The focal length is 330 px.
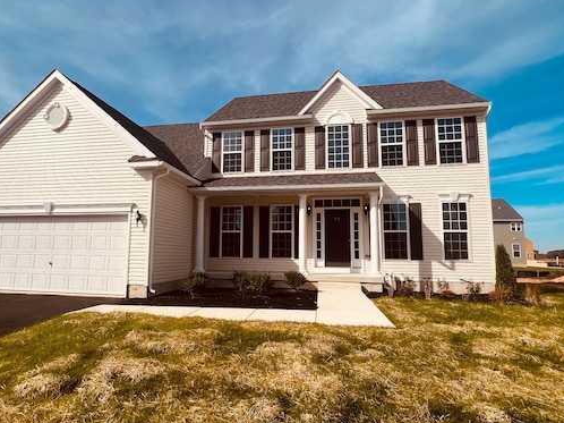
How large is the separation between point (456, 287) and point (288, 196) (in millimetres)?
7001

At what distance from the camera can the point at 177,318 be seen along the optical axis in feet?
23.1

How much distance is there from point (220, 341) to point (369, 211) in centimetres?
877

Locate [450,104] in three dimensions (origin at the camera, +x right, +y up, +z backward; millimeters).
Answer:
(6246, 4002, -13052)

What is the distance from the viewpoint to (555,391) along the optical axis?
14.3 feet

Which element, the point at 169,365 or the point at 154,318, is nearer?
the point at 169,365

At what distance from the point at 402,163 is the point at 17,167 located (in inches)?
568

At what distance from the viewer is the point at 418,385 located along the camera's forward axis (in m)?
4.27

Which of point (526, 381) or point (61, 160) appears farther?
point (61, 160)

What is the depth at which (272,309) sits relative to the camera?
847cm

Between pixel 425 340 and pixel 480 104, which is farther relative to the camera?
pixel 480 104

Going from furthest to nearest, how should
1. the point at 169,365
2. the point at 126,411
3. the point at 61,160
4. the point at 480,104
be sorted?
1. the point at 480,104
2. the point at 61,160
3. the point at 169,365
4. the point at 126,411

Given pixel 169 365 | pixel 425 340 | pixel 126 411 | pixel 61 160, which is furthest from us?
pixel 61 160

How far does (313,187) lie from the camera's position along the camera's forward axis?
39.8 feet

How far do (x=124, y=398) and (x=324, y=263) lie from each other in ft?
33.9

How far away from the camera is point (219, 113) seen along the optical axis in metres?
14.9

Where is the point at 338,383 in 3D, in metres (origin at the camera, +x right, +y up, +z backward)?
(0.66, -2.09, -4.12)

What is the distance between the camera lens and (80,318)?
684 cm

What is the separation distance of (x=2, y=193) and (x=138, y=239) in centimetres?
576

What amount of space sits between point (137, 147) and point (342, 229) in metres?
8.28

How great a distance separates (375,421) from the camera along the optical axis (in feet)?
11.2

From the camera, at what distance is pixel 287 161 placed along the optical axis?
1426 cm

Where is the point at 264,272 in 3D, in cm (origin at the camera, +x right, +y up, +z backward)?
(-74, -245, -1324)
